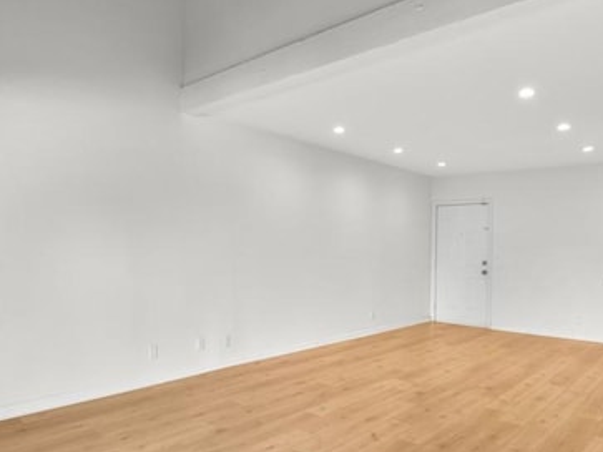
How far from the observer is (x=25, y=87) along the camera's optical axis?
378 cm

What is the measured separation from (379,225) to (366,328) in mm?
1580

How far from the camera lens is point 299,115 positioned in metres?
4.90

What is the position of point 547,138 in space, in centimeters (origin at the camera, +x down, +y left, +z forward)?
(-100, -285, 529)

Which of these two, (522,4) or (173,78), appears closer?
(522,4)

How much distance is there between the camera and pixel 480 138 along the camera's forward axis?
542 cm

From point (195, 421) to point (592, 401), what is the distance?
133 inches

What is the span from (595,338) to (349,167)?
4.26 m

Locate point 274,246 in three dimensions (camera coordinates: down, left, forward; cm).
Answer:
(26, 31, 557)

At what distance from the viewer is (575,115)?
4403 millimetres

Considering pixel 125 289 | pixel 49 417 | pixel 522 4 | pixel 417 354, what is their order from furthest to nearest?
pixel 417 354 → pixel 125 289 → pixel 49 417 → pixel 522 4

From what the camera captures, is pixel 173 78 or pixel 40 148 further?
pixel 173 78

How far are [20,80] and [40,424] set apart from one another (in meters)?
2.64

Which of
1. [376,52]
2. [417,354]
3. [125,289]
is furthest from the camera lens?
[417,354]

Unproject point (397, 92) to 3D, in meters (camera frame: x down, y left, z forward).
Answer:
(-1.16, -0.85, 4.08)

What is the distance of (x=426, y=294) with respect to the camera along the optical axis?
26.5 feet

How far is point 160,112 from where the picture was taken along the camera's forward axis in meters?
4.59

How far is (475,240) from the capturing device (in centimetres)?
774

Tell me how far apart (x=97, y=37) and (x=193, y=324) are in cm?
280

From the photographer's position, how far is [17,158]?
12.2 feet

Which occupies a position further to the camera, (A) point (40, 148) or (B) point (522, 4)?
(A) point (40, 148)

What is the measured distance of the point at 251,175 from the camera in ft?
17.6

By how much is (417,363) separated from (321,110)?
299 cm
